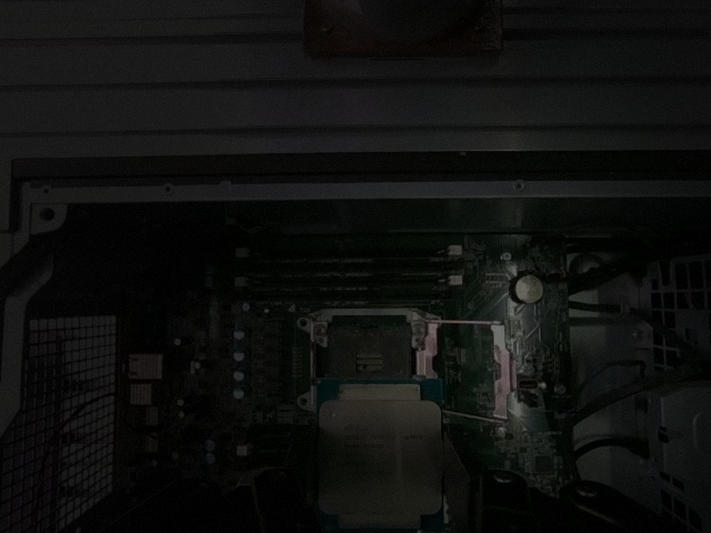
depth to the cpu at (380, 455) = 151 mm
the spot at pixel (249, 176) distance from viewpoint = 173 mm
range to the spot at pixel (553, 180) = 169 mm
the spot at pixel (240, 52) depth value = 352 mm
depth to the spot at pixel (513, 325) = 314 mm
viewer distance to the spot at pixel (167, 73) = 351 mm
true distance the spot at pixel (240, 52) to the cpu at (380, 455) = 328 mm
